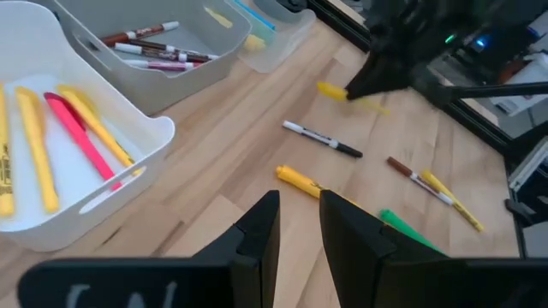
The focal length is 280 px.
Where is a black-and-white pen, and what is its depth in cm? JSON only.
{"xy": [297, 128], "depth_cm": 41.5}
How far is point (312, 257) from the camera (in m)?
0.319
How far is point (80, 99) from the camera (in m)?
0.290
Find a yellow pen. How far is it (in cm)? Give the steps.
Location: (431, 179)
Edge pixels: (422, 171), (482, 230)
Size in pixels = √((482 - 422)² + (230 - 171)²) = 84 px
Actual size ≈ 13.9 cm
Depth = focal length · actual size / size in pixels = 280 · 13.9 / 84 = 46.3 cm
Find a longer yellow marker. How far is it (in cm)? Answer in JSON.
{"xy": [6, 189], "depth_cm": 22.9}
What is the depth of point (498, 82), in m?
3.405
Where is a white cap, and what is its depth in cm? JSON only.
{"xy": [134, 50], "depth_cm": 36.4}
